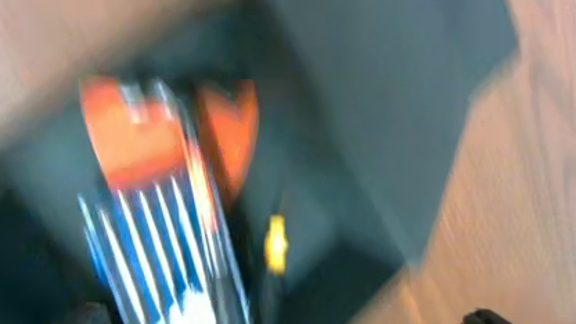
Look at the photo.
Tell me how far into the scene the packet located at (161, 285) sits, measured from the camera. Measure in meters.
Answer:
0.255 meters.
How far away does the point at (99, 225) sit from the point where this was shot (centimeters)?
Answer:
23.3 centimeters.
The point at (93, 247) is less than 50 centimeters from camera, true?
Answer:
Yes.
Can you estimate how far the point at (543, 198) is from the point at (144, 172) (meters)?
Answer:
0.427 meters.
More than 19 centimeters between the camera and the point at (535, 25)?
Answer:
Yes.
